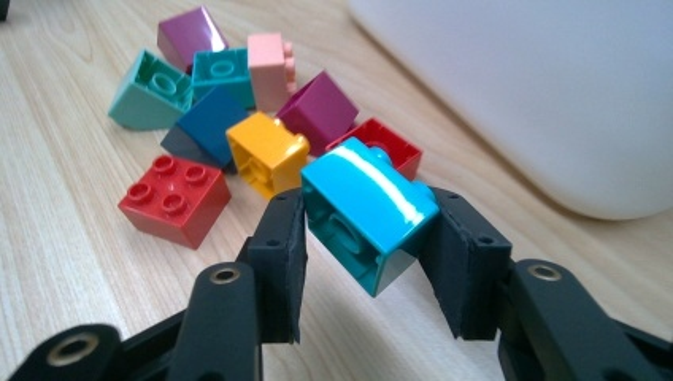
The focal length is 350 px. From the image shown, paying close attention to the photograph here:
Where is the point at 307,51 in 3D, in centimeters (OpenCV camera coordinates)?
(-2.0, -9.9, 24.2)

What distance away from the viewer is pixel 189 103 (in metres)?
0.193

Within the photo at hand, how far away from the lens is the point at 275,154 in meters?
0.140

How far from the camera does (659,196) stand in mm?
133

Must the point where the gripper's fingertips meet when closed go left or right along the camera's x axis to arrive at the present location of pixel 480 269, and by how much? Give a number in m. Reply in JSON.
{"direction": "right", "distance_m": 0.020}

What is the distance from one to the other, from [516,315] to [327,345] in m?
0.079

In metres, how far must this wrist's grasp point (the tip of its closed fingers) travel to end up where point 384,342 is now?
0.051

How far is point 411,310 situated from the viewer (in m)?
0.134

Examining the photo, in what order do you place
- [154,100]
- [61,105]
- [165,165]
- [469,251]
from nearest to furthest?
[469,251]
[165,165]
[154,100]
[61,105]

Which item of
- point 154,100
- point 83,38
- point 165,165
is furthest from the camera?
point 83,38

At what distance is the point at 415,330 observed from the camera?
0.129 metres

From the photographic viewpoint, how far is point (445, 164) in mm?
180

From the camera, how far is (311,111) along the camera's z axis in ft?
0.535

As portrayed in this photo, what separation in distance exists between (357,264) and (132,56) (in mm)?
238

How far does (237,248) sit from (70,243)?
2.88 inches

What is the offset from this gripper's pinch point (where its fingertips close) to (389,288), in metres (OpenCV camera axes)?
(0.013, 0.031, 0.027)

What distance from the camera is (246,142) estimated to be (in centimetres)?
14.4

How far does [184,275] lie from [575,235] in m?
0.172

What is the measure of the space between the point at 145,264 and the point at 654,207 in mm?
210

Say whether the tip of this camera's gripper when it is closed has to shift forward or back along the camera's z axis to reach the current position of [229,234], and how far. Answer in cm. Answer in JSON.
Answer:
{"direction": "forward", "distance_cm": 4.1}

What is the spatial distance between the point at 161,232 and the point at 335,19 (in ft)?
0.690

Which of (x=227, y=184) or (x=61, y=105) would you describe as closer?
(x=227, y=184)

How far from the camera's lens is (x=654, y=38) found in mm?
100

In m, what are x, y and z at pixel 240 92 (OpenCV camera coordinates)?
(-0.052, -0.055, 0.191)

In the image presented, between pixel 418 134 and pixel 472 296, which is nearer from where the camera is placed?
pixel 472 296

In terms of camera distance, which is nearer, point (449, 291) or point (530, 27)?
point (449, 291)

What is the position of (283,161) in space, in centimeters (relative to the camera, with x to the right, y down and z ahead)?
(-2.1, -1.2, 13.8)
